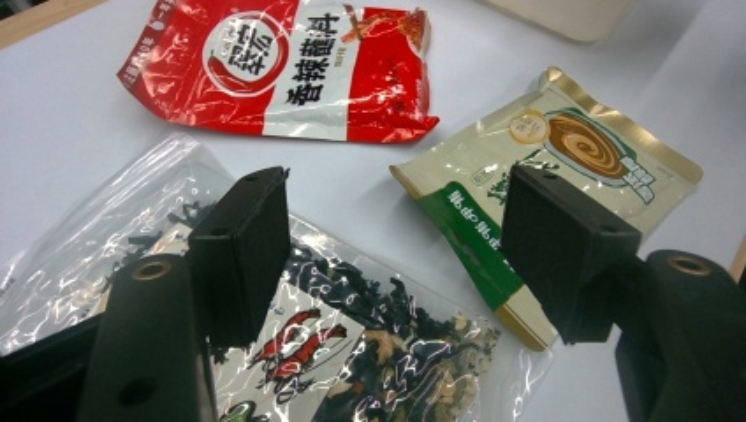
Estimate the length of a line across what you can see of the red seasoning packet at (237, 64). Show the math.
Physical span ~ 21.0 cm
Endpoints: (128, 58), (427, 77)
Apparent span = sqrt((427 - 128)**2 + (77 - 58)**2) = 300 px
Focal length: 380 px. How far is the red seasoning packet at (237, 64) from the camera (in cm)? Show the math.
Distance = focal length * physical span / apparent span = 380 * 21.0 / 300 = 26.6 cm
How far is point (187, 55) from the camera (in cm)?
28.1
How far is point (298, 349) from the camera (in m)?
0.174
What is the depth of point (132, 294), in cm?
6.7
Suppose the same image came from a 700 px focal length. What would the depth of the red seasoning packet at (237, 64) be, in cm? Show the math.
Distance = focal length * physical span / apparent span = 700 * 21.0 / 300 = 49.0 cm
